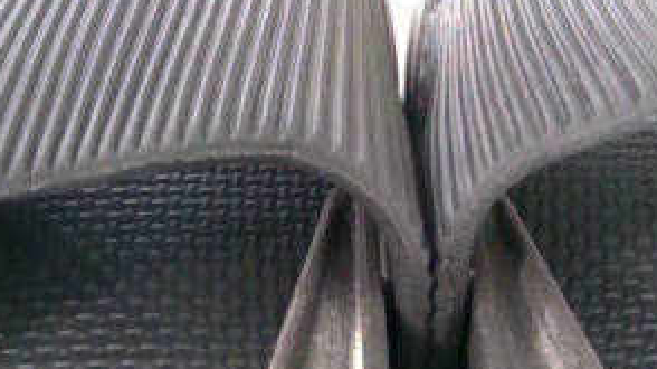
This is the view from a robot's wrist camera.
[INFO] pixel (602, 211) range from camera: 0.119 m.
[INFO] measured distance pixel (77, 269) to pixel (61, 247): 0.005 m.
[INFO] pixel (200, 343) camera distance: 0.111 m.
